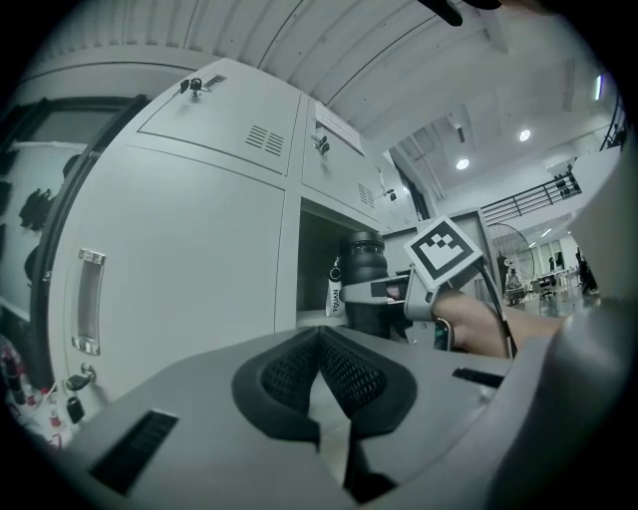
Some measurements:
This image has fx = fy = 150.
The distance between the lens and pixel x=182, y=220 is 13.9 cm.
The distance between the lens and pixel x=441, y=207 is 533.5 cm.
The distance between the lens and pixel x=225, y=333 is 14.3 cm.
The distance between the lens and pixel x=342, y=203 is 32.8 cm.
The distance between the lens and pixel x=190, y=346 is 11.6 cm.
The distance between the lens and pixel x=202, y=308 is 13.5 cm.
